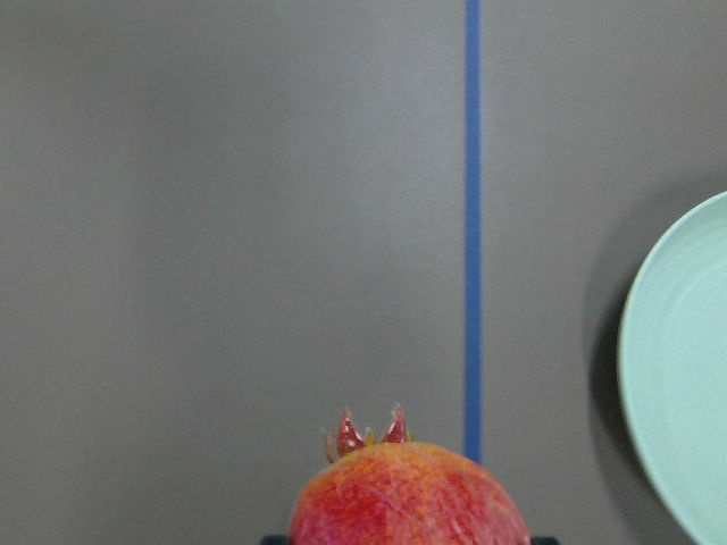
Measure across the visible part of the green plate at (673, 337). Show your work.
Physical span ≈ 15.9 cm
Edge pixels: (673, 225), (673, 513)
Span in the image = 513 - 225 = 288 px
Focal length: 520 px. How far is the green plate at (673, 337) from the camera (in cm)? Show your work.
Depth = focal length · physical span / span in the image = 520 · 15.9 / 288 = 28.7 cm
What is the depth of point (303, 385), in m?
0.308
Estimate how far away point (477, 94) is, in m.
0.360
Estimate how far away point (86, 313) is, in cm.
31.3
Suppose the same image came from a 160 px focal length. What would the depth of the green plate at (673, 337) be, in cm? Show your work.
Depth = focal length · physical span / span in the image = 160 · 15.9 / 288 = 8.8 cm
